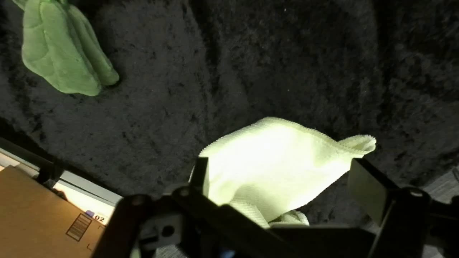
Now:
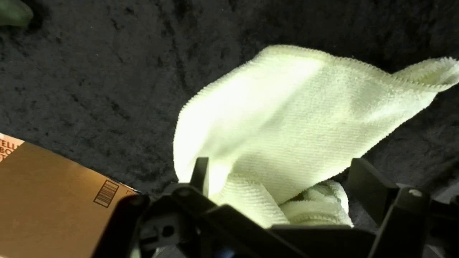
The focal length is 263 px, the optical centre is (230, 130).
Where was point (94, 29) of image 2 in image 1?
[154, 92]
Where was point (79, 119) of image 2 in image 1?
[122, 150]
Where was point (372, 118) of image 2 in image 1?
[326, 168]
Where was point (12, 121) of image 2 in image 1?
[67, 147]
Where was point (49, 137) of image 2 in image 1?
[92, 162]
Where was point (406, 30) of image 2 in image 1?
[345, 116]
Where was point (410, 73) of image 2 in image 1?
[348, 142]
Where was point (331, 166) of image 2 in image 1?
[300, 199]
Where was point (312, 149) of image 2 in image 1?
[288, 185]
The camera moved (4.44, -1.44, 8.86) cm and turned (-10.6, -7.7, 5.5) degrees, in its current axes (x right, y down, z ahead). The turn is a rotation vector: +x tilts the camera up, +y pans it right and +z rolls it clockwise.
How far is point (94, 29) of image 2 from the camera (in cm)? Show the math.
Same point in image 1: (154, 92)
Lens distortion: small
With the camera's turn undone = (154, 92) rotated by (10.6, 7.7, -5.5) degrees = (183, 48)
Disparity in x = 183 − 94 = 89 px
Pixels from centre = 183 − 230 = -47 px
Depth = (focal length × move right − pixels from centre × move ahead) / disparity = (263 × 4.44 − (-47) × 8.86) / 89 = (1167.72 − (-416.42)) / 89 = 1584.14 / 89 = 17.8 cm
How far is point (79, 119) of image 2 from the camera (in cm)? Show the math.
Same point in image 1: (122, 150)
Lens distortion: small
With the camera's turn undone = (122, 150) rotated by (10.6, 7.7, -5.5) degrees = (161, 110)
Disparity in x = 161 − 79 = 82 px
Pixels from centre = 161 − 230 = -69 px
Depth = (focal length × move right − pixels from centre × move ahead) / disparity = (263 × 4.44 − (-69) × 8.86) / 82 = (1167.72 − (-611.34)) / 82 = 1779.06 / 82 = 21.7 cm
